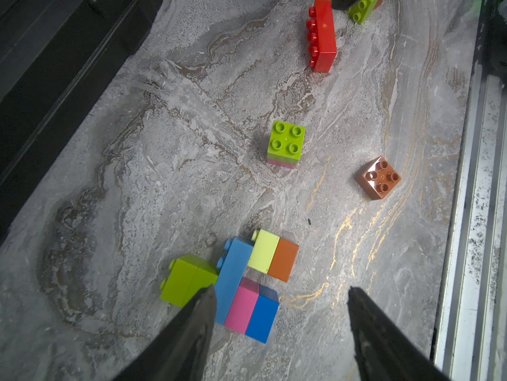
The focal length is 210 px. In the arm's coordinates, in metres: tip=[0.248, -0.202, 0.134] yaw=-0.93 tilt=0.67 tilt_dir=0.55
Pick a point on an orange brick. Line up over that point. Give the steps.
Orange brick: at (285, 254)
Spot straight below the gripper: (274, 264)
Offset right in the image ≈ 0.009 m
Offset up in the image ≈ 0.007 m
Image right, in the arm's axes = (cos(yaw), sin(yaw)) = (cos(-0.93), sin(-0.93)) = (0.598, -0.802)
Image up, in the arm's axes = (-sin(yaw), cos(yaw)) = (0.802, 0.598)
Move = offset right × image right + offset up × image up = 0.009 × (0.598, -0.802) + 0.007 × (0.802, 0.598) = (0.011, -0.003) m
Target = tip + move = (0.248, -0.202) + (0.011, -0.003) = (0.259, -0.205) m
Length of the move = √(0.011² + (-0.003)²) = 0.011 m
Lined up before moving (within 0.02 m)? 0.011 < 0.02, so yes
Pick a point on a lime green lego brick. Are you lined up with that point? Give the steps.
Lime green lego brick: at (266, 241)
Spot straight below the gripper: (274, 264)
Offset right in the image ≈ -0.008 m
Offset up in the image ≈ 0.018 m
Image right, in the arm's axes = (cos(yaw), sin(yaw)) = (cos(-0.93), sin(-0.93)) = (0.598, -0.802)
Image up, in the arm's axes = (-sin(yaw), cos(yaw)) = (0.802, 0.598)
Move = offset right × image right + offset up × image up = -0.008 × (0.598, -0.802) + 0.018 × (0.802, 0.598) = (0.010, 0.017) m
Target = tip + move = (0.248, -0.202) + (0.010, 0.017) = (0.258, -0.185) m
Length of the move = √(0.010² + 0.017²) = 0.01972 m
Lined up (within 0.02 m)? 0.01972 < 0.02, so yes
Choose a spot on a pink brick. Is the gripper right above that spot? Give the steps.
Pink brick: at (247, 294)
Spot straight below the gripper: (274, 264)
Offset right in the image ≈ -0.023 m
Offset up in the image ≈ -0.023 m
Image right, in the arm's axes = (cos(yaw), sin(yaw)) = (cos(-0.93), sin(-0.93)) = (0.598, -0.802)
Image up, in the arm's axes = (-sin(yaw), cos(yaw)) = (0.802, 0.598)
Move = offset right × image right + offset up × image up = -0.023 × (0.598, -0.802) + (-0.023) × (0.802, 0.598) = (-0.032, 0.005) m
Target = tip + move = (0.248, -0.202) + (-0.032, 0.005) = (0.216, -0.197) m
Length of the move = √((-0.032)² + 0.005²) = 0.032 m
Lined up (within 0.02 m)? 0.032 ≥ 0.02, so no
